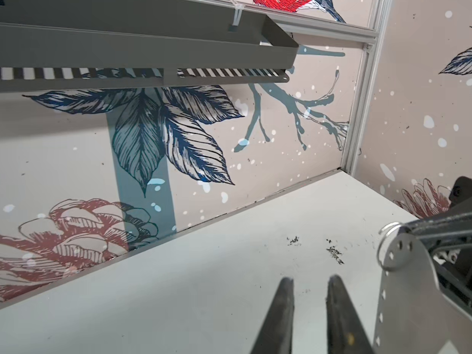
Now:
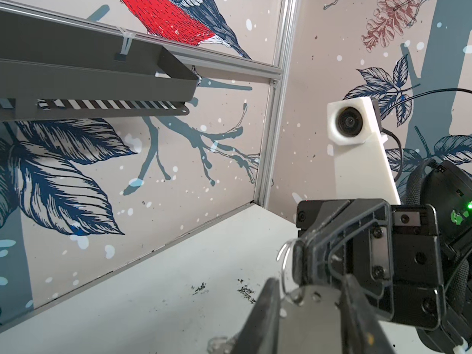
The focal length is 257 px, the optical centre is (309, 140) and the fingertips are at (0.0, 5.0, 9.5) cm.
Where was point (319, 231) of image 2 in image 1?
[438, 224]
